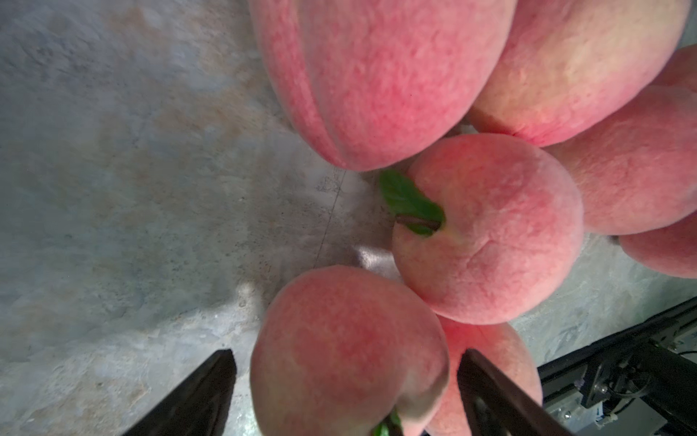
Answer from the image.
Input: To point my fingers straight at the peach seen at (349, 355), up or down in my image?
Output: Go up to aim at the peach seen at (349, 355).
